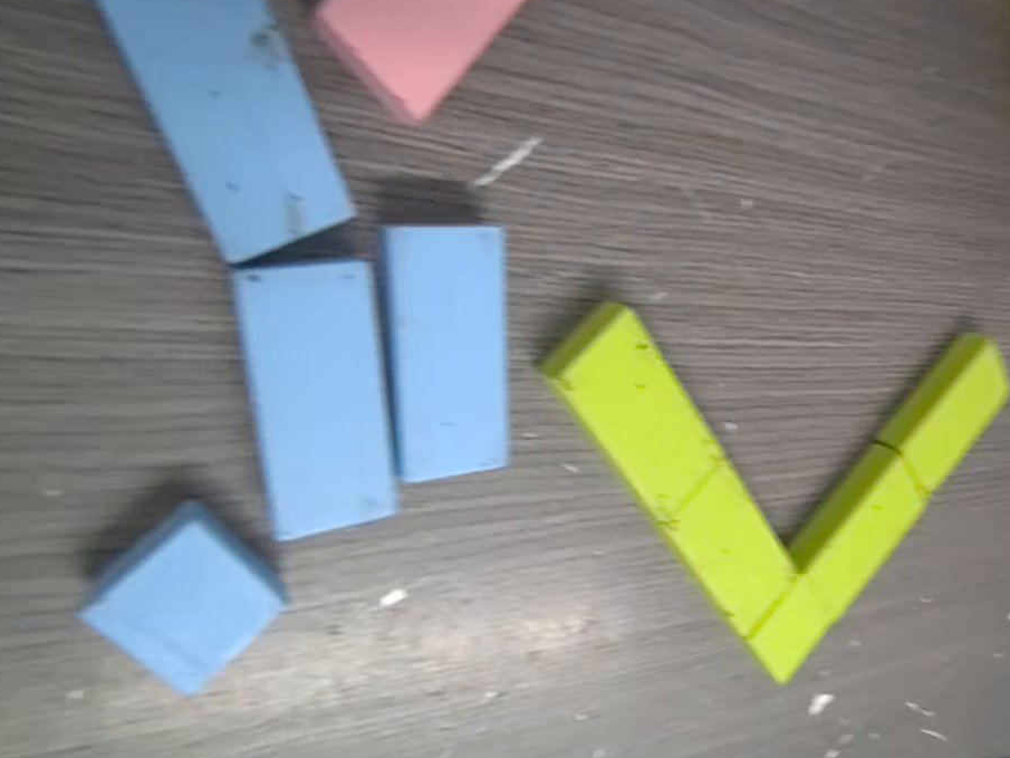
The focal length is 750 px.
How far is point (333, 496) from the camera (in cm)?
18.4
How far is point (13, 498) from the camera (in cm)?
16.2
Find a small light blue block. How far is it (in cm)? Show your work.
Location: (306, 308)
Opposite edges: (301, 264), (335, 528)
Apparent size = √((335 - 301)² + (528 - 264)²) = 266 px
Real size ≈ 6.1 cm
Depth = focal length × real size / apparent size = 750 × 6.1 / 266 = 17.2 cm
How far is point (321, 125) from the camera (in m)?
0.178
